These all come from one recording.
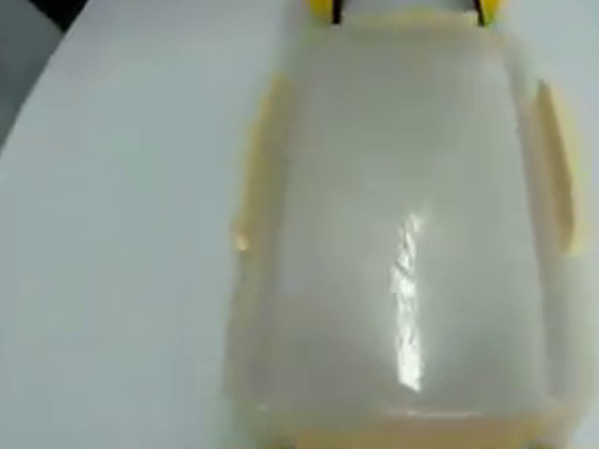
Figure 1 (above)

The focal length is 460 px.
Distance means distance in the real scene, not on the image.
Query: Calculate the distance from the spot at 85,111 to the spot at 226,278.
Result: 13.2 cm
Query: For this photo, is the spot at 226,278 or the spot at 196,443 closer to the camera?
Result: The spot at 196,443
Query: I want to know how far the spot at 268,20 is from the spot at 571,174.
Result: 16.8 cm
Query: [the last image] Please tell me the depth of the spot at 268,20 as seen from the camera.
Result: 22.6 cm
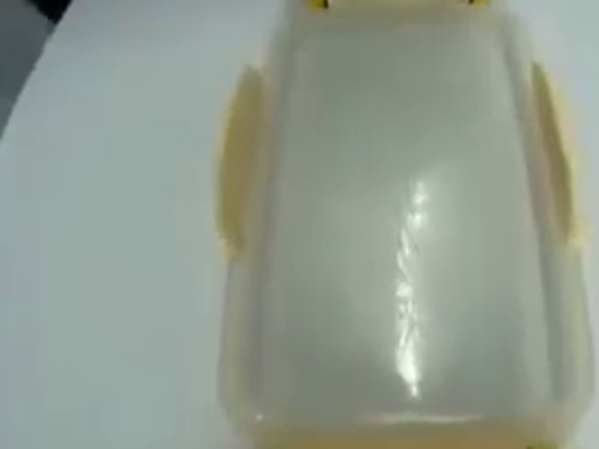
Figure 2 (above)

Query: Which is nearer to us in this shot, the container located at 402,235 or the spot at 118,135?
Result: The container located at 402,235
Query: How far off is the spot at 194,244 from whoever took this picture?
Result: 16.3 cm
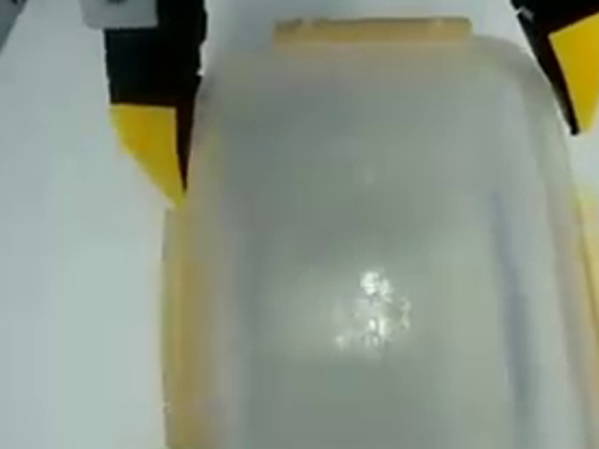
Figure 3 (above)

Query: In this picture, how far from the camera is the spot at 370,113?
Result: 15.1 cm
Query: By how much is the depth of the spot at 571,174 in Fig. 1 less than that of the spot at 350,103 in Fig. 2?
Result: 2.6 cm
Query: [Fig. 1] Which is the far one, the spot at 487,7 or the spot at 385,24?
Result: The spot at 385,24
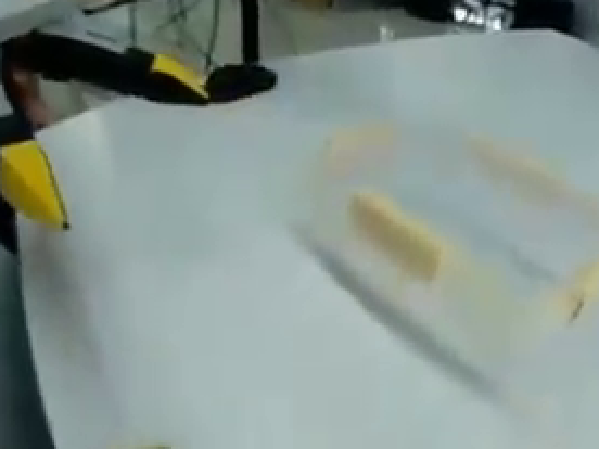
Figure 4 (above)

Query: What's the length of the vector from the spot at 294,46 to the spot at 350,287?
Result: 348.9 cm
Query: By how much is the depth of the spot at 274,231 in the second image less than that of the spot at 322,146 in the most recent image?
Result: 28.6 cm
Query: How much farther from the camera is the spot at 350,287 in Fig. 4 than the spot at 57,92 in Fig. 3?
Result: 5.0 cm
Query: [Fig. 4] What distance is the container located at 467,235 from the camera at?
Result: 31.9 cm
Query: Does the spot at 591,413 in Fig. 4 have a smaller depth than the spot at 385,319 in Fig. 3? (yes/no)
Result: No
